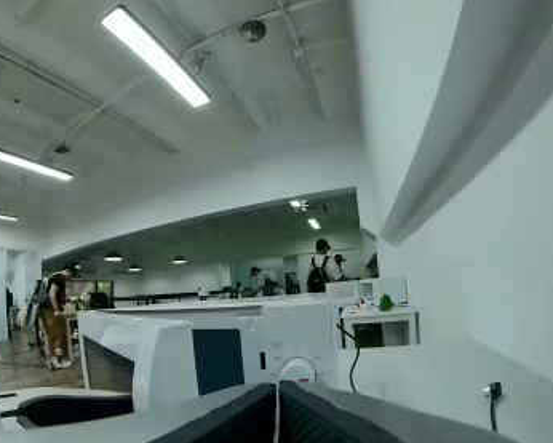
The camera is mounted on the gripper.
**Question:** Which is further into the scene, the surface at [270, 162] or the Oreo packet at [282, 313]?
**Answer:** I can't answer that: there isn't an Oreo packet in the photo.

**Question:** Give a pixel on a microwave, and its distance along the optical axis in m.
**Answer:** [221, 359], 0.30 m

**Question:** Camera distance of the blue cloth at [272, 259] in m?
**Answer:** The camera can't see the blue cloth from here.

